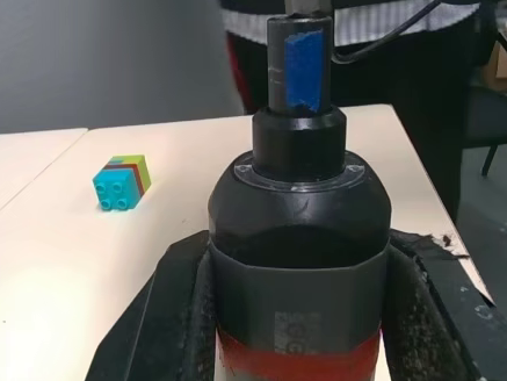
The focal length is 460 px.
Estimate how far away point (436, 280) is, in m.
0.070
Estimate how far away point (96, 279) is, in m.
0.329
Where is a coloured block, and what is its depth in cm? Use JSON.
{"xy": [115, 187], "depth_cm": 39.6}
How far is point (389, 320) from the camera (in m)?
0.086
